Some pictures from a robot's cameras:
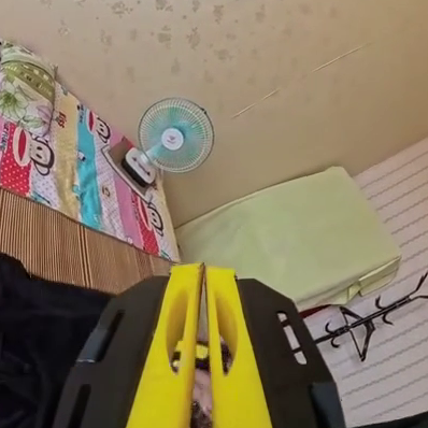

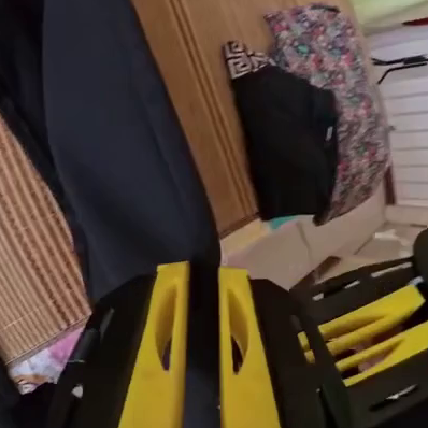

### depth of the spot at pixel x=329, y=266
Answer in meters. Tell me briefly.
Depth: 1.72 m.

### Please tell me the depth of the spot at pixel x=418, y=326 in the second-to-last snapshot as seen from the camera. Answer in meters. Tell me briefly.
It's 1.80 m away.

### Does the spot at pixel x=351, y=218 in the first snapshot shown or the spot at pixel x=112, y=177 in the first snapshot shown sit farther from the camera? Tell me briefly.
It would be the spot at pixel x=351, y=218 in the first snapshot shown.

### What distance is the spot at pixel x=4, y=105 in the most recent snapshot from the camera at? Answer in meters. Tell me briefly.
Roughly 0.29 m.

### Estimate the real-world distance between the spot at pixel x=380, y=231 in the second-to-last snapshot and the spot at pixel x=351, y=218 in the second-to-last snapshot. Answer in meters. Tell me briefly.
That's roughly 0.23 m.

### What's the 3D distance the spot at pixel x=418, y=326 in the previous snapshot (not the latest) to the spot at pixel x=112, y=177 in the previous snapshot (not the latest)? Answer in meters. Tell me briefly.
That's roughly 2.19 m.

